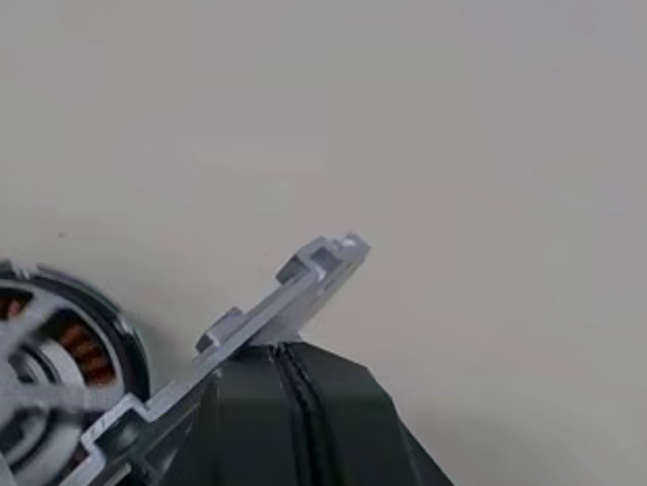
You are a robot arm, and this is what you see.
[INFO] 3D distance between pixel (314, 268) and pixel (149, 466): 1.4 inches.
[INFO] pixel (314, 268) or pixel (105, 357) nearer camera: Pixel (314, 268).
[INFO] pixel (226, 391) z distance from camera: 3.1 inches.
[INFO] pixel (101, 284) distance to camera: 9.3 inches.
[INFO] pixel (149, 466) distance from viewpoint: 4.2 inches.
